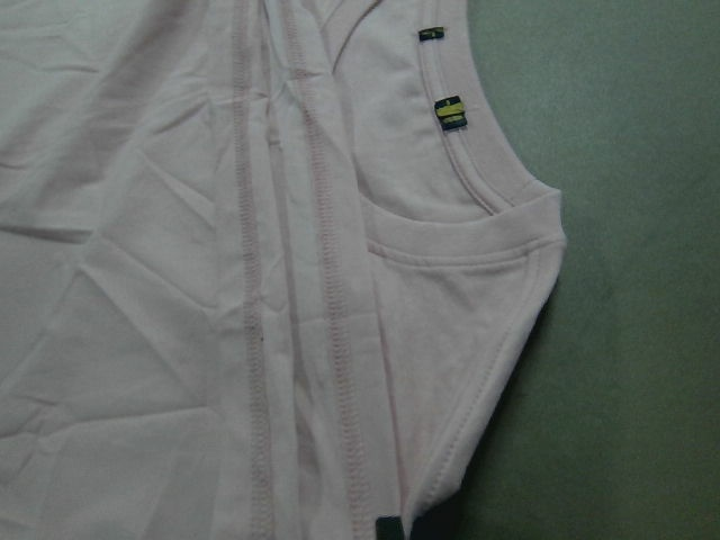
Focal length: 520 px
nearest to cam (the surface at 281,27|the surface at 135,402): The surface at 135,402.
depth reading for the surface at 83,115: 285 millimetres.
the surface at 135,402 to the surface at 281,27 dist: 203 millimetres.
distance from camera to the surface at 596,518: 167 millimetres.
d(the surface at 395,419, the surface at 492,322): 51 millimetres.
distance from camera to the surface at 492,322: 198 millimetres.
depth reading for the surface at 275,519: 185 millimetres.
